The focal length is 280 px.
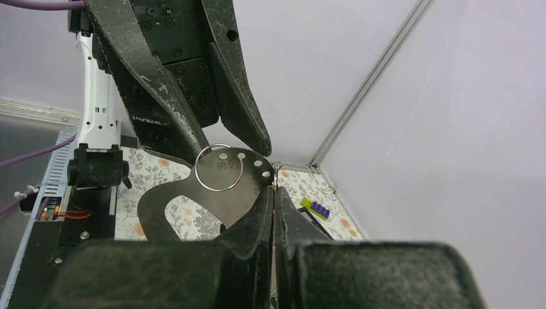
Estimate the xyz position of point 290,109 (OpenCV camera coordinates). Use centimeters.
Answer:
(5.1, -16.6, 95.2)

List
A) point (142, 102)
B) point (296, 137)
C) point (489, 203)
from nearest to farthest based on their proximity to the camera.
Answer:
point (142, 102) → point (489, 203) → point (296, 137)

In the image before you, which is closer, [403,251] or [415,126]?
[403,251]

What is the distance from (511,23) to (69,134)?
3.551ft

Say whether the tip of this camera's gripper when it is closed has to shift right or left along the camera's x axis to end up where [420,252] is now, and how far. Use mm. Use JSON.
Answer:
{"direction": "right", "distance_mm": 18}

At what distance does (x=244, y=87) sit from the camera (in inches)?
6.47

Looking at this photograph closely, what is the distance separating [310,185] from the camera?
3.221 ft

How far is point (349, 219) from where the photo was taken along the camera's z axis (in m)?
0.933

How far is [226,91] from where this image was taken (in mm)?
174

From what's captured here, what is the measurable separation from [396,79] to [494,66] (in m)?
0.269

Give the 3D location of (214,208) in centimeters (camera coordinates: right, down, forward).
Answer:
(-3.2, 2.7, 14.8)

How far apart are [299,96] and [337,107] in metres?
0.170

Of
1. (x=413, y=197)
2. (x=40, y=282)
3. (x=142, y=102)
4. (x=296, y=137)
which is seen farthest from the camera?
(x=296, y=137)

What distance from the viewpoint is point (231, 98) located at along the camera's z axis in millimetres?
171

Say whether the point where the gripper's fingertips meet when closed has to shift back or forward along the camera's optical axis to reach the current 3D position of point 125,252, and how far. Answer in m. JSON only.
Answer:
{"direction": "back", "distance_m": 0.116}

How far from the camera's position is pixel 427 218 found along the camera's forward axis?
0.754m

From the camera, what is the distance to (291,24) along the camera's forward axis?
0.764m

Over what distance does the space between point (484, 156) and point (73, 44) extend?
3.272ft

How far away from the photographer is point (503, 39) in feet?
2.148

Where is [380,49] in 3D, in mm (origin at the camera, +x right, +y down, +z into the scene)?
(344, -357, 911)

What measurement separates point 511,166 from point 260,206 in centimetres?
73.3

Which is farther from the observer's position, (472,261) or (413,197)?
(413,197)

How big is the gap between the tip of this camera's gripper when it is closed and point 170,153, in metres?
0.077

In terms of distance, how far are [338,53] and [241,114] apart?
0.796 metres

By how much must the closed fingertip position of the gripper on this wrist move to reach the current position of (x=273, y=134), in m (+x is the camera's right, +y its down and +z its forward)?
(-0.007, -0.100, 0.850)

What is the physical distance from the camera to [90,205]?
0.520m

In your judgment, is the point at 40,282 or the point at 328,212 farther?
the point at 328,212
